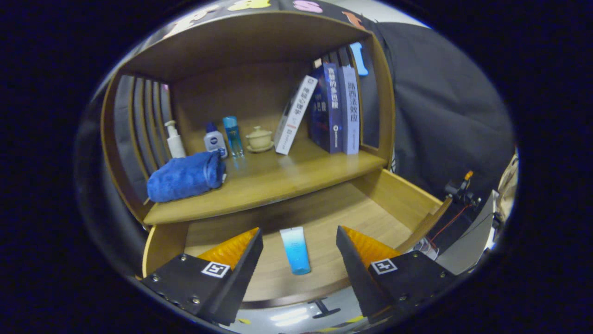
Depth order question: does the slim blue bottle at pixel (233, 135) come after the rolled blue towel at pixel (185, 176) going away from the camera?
Yes
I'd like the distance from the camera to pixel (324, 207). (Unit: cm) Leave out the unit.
35.0
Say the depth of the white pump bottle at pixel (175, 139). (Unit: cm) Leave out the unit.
31.8
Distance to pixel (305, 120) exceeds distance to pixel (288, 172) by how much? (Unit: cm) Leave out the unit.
23.2
